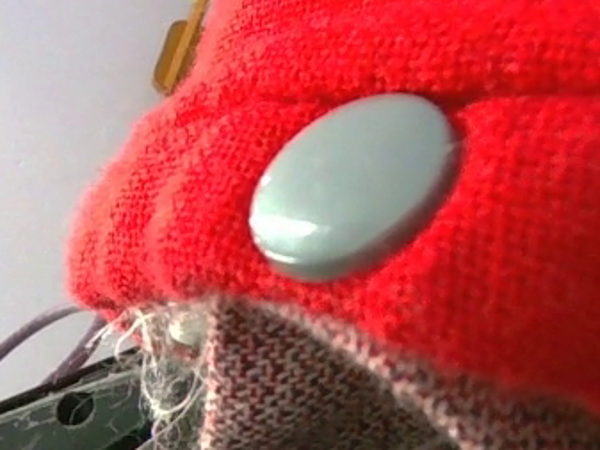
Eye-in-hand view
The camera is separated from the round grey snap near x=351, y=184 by 6.3 cm.
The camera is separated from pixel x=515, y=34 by 6.6 cm.
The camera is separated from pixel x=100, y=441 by 17.4 cm.
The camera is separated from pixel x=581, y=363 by 5.9 cm.
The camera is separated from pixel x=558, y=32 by 6.5 cm.
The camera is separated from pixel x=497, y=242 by 5.8 cm.
